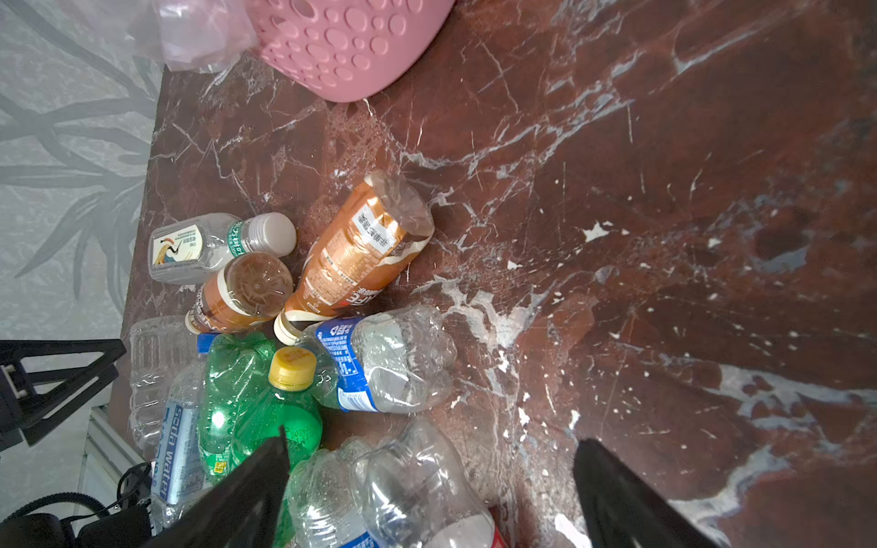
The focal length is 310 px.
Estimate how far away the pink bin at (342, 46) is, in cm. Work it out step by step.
Physical size ≈ 12.2 cm
Edges: (258, 51), (423, 51)
Apparent size = 423 − 258 = 165 px
Depth = focal length × physical size / apparent size = 310 × 12.2 / 165 = 22.9 cm
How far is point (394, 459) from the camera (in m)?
0.164
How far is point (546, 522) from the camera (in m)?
0.175
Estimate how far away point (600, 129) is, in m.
0.181
